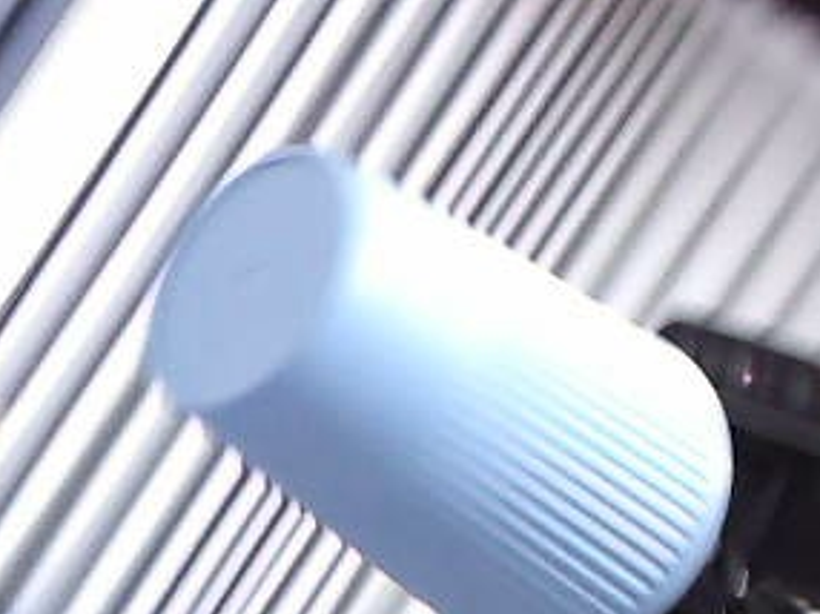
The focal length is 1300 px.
Measure the ribbed light-blue plastic cup for me, longest side. In cm, please. Write numbers in words.
sixteen centimetres
Would you mind estimating how wide the ribbed light-blue plastic cup is (cm)? Write numbers in words.
nine centimetres
